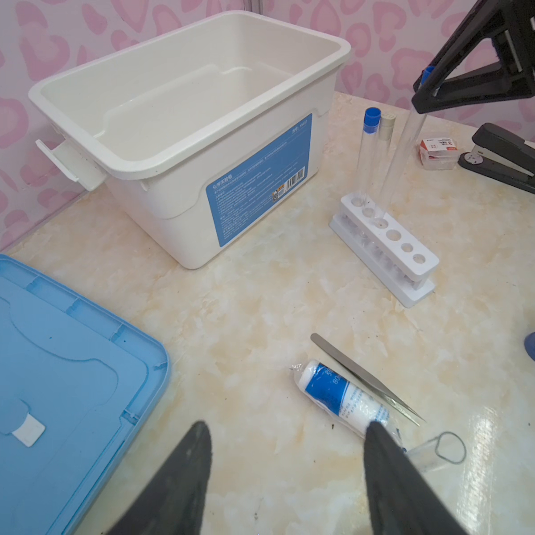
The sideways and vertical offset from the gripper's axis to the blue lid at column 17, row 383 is 278mm left and 158mm down.
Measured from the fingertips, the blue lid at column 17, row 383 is 363mm away.
